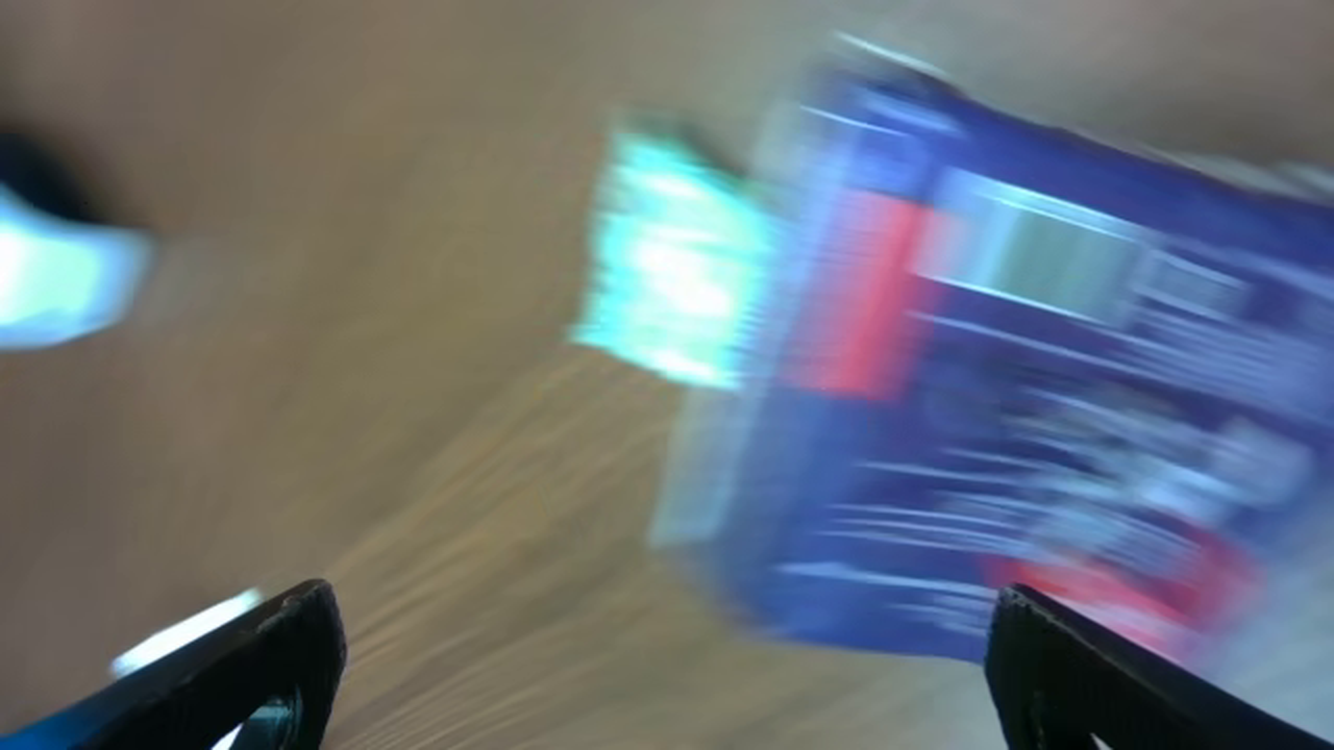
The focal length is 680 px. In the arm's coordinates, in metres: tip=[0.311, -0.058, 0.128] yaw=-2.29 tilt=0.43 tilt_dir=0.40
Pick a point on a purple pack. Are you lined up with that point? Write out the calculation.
Purple pack: pixel (1030, 413)
Going straight down, the gripper lands at: (827, 381)
Gap right in the image ≈ 0.060 m
Gap up in the image ≈ -0.003 m
Image right, in the arm's axes = (cos(yaw), sin(yaw)) = (cos(-2.29), sin(-2.29)) = (-0.659, -0.752)
Image up, in the arm's axes = (-sin(yaw), cos(yaw)) = (0.752, -0.659)
Move = gap right × image right + gap up × image up = 0.060 × (-0.659, -0.752) + (-0.003) × (0.752, -0.659) = (-0.042, -0.043) m
Goal = tip + move = (0.311, -0.058) + (-0.042, -0.043) = (0.269, -0.101) m
Length of the move = √((-0.042)² + (-0.043)²) = 0.060 m
Lined up (within 0.02 m)? 0.060 ≥ 0.02, so no
